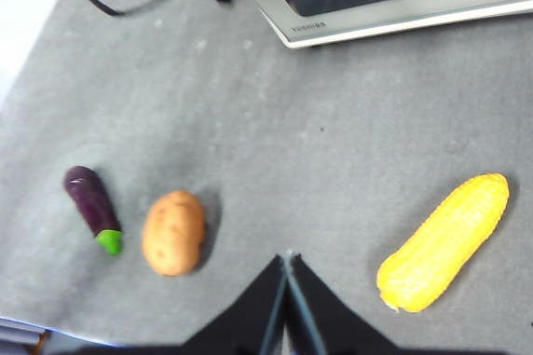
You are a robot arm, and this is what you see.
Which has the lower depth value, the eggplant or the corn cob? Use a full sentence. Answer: Measured from the camera, the closer of the eggplant and the corn cob is the corn cob.
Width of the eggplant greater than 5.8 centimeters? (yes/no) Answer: No.
